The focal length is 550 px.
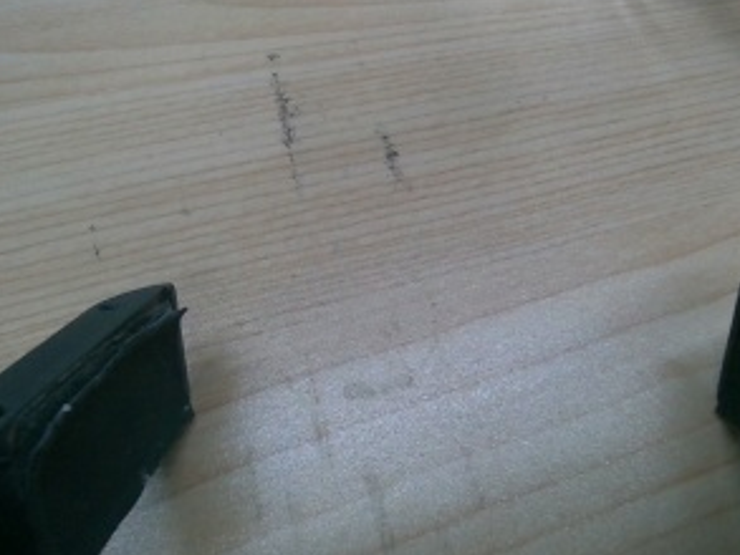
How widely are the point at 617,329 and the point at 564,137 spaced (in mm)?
47

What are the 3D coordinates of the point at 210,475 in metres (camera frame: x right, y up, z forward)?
(-0.028, -0.034, 0.097)

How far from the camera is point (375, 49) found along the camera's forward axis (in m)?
0.138

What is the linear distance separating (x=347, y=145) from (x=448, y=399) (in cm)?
6.2

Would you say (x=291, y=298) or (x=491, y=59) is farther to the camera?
(x=491, y=59)

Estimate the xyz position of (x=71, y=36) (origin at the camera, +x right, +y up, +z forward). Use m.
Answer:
(-0.077, 0.062, 0.144)

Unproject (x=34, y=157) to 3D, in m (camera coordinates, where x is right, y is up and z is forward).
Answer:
(-0.076, 0.027, 0.128)

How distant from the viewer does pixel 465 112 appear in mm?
129

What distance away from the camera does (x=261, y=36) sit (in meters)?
0.142

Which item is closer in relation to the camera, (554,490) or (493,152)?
(554,490)

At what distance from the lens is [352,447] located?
0.098 metres

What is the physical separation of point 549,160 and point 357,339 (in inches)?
2.37

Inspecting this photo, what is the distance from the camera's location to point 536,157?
0.404 feet

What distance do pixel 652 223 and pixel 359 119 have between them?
70 millimetres

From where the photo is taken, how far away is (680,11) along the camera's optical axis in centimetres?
14.2

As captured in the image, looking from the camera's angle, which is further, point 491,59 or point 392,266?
point 491,59

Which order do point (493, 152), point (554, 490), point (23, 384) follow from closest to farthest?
point (23, 384) < point (554, 490) < point (493, 152)

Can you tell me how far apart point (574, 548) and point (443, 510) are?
2.2 centimetres

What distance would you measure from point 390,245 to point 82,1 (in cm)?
11.1

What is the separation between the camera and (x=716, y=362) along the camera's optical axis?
101mm

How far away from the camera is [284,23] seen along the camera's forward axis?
14.3cm

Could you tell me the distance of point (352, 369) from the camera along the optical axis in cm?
10.4

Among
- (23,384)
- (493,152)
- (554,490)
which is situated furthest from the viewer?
(493,152)
